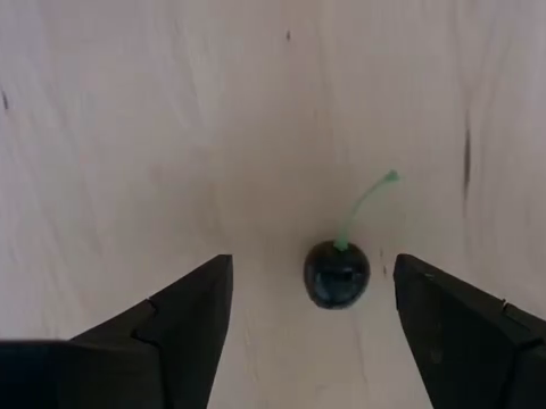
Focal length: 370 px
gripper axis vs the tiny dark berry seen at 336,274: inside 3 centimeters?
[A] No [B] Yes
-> B
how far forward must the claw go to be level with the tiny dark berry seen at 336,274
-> 15 millimeters
